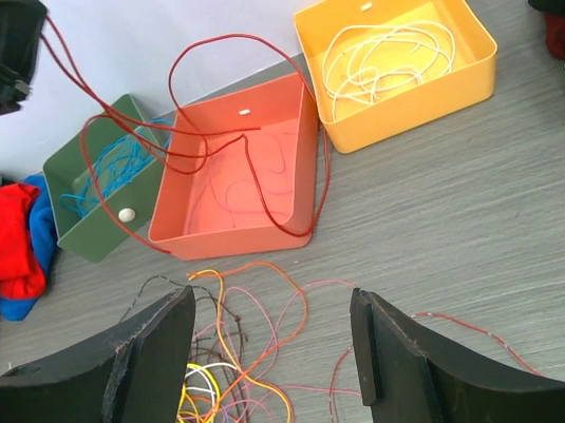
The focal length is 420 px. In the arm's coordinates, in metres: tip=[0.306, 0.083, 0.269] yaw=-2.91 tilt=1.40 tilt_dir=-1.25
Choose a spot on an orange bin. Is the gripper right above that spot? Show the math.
Orange bin: at (409, 106)
Spot straight below the gripper: (404, 406)
Gap right in the picture ≈ 0.052 m
Gap up in the picture ≈ 0.287 m
Picture right, in the arm's axes = (cos(yaw), sin(yaw)) = (cos(-2.91), sin(-2.91)) = (-0.973, -0.230)
Picture up, in the arm's axes = (-sin(yaw), cos(yaw)) = (0.230, -0.973)
Move = gap right · picture right + gap up · picture up = 0.052 · (-0.973, -0.230) + 0.287 · (0.230, -0.973) = (0.015, -0.291) m
Target = tip + move = (0.306, 0.083) + (0.015, -0.291) = (0.321, -0.208) m
Length of the move = √(0.015² + (-0.291)²) = 0.291 m
Lined up (within 0.02 m)? 0.291 ≥ 0.02, so no
